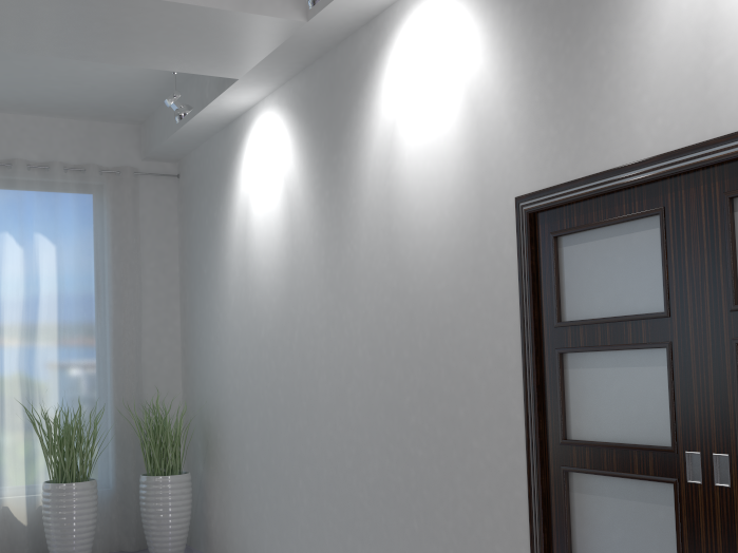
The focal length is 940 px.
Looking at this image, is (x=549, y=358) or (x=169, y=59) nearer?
(x=549, y=358)

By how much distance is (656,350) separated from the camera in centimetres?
321

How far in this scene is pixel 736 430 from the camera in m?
2.89

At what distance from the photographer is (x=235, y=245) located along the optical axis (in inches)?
262

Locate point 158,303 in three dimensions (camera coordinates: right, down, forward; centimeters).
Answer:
(-175, 22, 774)

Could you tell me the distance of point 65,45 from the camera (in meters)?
5.10

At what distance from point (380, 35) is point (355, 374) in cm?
177

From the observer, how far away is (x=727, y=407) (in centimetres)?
292

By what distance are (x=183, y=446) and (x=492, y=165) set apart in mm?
4653

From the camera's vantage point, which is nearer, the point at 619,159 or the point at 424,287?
the point at 619,159

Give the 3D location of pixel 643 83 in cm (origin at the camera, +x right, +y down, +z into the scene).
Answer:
(93, -65, 325)

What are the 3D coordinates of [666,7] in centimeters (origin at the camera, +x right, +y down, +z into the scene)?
(98, -88, 317)

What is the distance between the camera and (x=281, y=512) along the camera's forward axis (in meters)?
5.89

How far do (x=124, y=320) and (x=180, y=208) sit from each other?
3.49ft

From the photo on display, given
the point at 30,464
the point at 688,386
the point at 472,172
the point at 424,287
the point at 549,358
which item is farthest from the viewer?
the point at 30,464

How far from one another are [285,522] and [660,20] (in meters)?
3.86

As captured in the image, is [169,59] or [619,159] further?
[169,59]

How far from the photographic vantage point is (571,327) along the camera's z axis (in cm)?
356

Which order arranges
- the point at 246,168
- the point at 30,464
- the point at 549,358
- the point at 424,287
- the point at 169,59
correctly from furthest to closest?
the point at 30,464, the point at 246,168, the point at 169,59, the point at 424,287, the point at 549,358

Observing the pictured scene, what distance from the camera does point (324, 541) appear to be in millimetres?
5333

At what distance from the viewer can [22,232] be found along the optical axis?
23.5ft

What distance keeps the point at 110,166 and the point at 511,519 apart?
16.7 feet

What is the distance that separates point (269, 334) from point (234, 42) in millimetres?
1894
